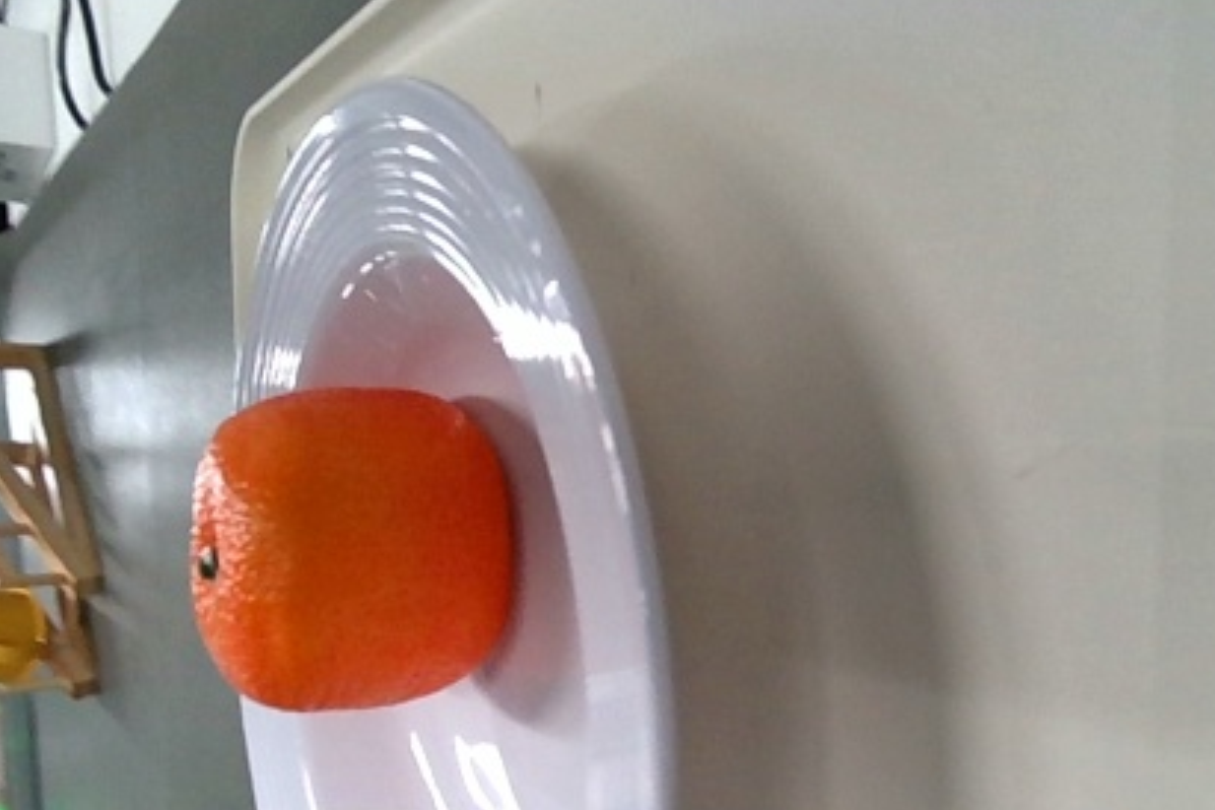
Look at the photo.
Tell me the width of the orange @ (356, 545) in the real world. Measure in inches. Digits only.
2.4
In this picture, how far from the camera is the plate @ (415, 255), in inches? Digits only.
9.1
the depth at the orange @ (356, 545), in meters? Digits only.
0.219
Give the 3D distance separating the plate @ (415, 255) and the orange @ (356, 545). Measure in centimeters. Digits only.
6.0
